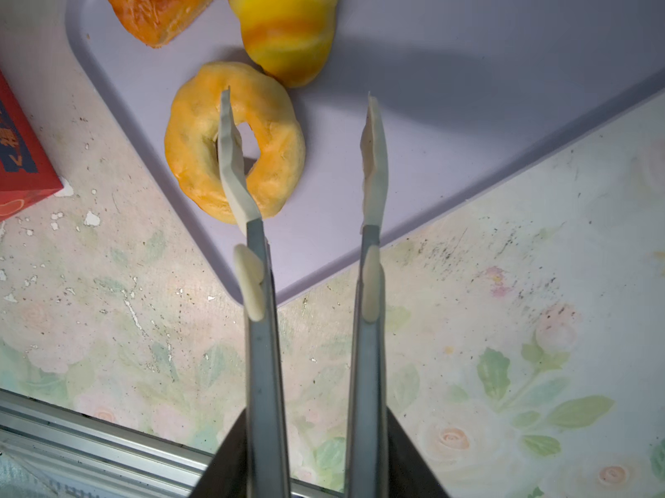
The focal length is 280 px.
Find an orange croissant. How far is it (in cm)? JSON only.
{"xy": [286, 28], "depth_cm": 16.8}
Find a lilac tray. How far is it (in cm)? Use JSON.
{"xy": [492, 78], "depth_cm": 19.3}
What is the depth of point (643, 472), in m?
0.266
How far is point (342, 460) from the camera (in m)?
0.303
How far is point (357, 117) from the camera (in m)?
0.209
